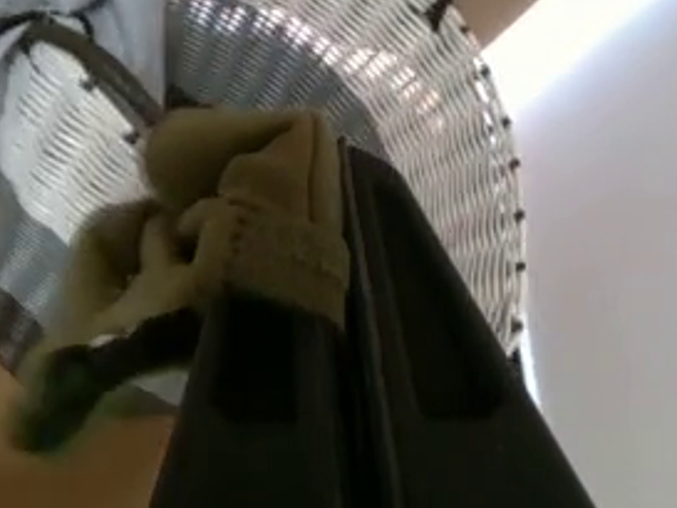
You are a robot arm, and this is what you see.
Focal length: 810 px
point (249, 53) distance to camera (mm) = 751
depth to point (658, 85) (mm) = 913
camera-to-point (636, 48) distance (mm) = 943
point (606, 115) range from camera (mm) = 965
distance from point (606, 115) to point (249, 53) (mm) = 453
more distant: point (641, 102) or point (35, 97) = point (641, 102)
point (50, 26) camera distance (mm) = 408
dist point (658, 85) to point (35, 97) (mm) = 712
